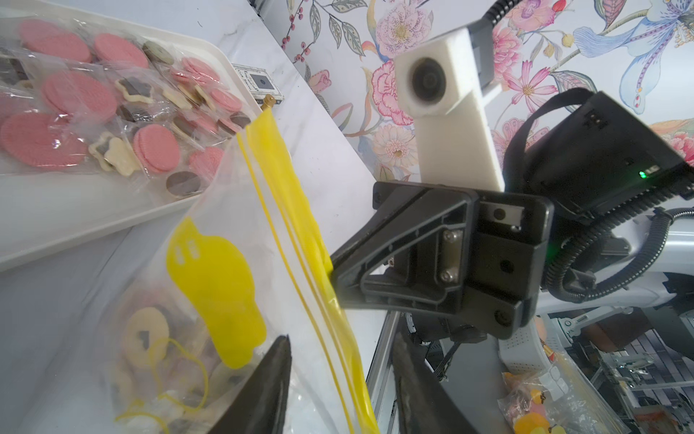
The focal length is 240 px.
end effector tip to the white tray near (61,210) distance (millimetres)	243
